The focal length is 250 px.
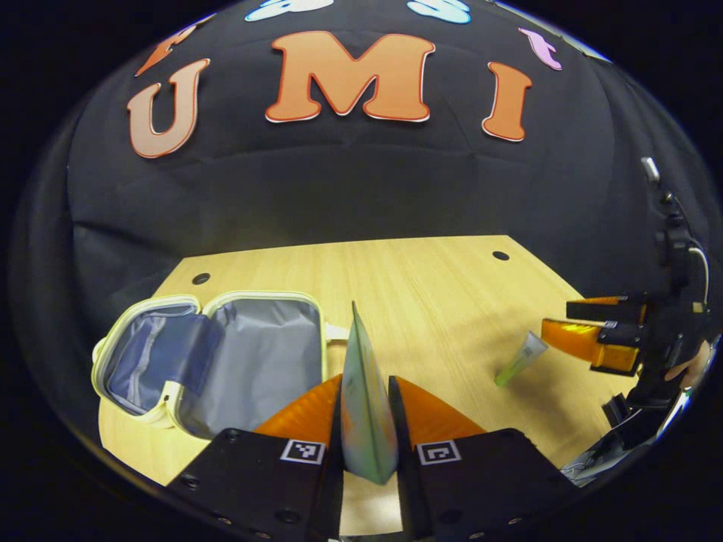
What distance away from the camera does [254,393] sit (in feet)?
0.934

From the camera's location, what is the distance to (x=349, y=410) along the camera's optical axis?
0.308 feet

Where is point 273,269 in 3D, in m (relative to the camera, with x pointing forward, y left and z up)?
(0.590, 0.228, 0.006)

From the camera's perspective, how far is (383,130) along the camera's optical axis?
48.8 centimetres

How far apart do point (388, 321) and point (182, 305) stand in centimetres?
41.4

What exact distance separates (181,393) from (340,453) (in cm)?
29.7

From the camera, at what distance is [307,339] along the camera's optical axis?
0.384 m

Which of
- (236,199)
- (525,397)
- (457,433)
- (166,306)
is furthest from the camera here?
(236,199)

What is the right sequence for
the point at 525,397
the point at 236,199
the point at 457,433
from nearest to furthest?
the point at 457,433 → the point at 525,397 → the point at 236,199

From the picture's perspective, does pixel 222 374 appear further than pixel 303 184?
No

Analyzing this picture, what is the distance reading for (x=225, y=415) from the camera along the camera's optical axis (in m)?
0.242

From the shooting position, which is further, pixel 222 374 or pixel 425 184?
pixel 425 184

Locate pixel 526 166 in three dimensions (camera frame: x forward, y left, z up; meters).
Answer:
(0.584, -0.534, 0.393)

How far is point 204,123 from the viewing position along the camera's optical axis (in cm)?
39.0

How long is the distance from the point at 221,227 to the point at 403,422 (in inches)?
27.55

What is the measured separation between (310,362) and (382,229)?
1.521 feet

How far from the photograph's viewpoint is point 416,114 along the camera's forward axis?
456 millimetres

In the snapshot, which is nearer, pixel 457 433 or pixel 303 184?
pixel 457 433

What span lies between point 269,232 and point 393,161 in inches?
15.51

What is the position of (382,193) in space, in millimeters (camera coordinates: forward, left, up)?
(603, -55, 231)

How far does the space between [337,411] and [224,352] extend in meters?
0.339

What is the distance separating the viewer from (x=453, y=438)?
65mm

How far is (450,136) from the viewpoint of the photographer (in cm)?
51.2
